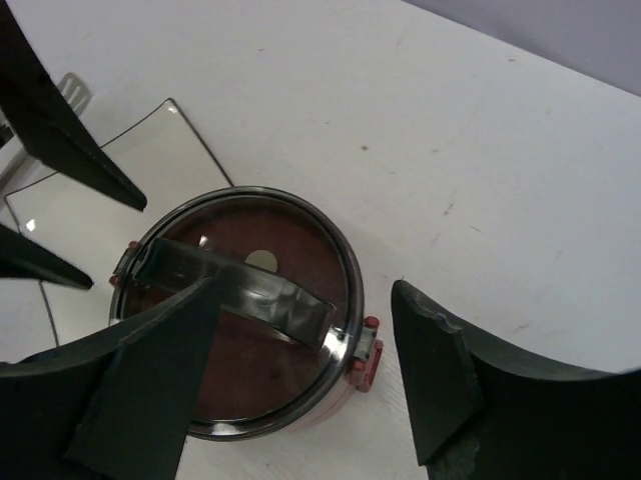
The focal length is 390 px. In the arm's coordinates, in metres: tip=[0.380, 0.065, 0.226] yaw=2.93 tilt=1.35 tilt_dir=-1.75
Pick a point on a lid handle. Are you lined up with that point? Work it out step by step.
Lid handle: at (256, 294)
Going straight down, the gripper lands at: (316, 319)
Error right in the picture ≈ -0.025 m
Error up in the picture ≈ 0.009 m
Picture right, in the arm's axes = (cos(yaw), sin(yaw)) = (cos(2.93), sin(2.93)) = (-0.978, 0.210)
Picture up, in the arm's axes = (-sin(yaw), cos(yaw)) = (-0.210, -0.978)
Move = error right × picture right + error up × picture up = -0.025 × (-0.978, 0.210) + 0.009 × (-0.210, -0.978) = (0.023, -0.014) m
Goal = tip + move = (0.380, 0.065) + (0.023, -0.014) = (0.403, 0.051) m
Distance to move = √(0.023² + (-0.014)²) = 0.027 m
Lined up (within 0.02 m)? 0.027 ≥ 0.02, so no
